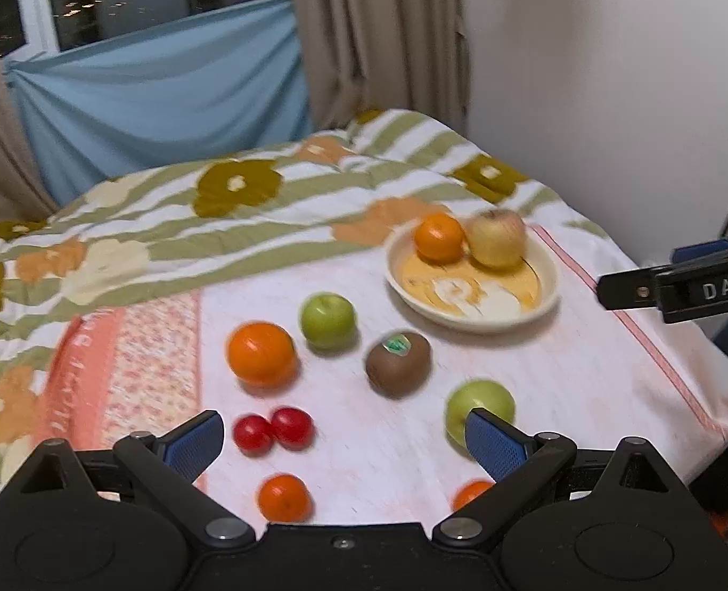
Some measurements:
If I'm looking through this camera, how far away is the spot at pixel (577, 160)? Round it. 105 centimeters
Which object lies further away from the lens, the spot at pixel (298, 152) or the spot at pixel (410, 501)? the spot at pixel (298, 152)
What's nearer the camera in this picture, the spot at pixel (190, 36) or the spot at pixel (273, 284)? the spot at pixel (273, 284)
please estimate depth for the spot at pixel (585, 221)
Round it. 81 centimeters
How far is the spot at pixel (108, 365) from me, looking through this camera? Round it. 37 centimeters
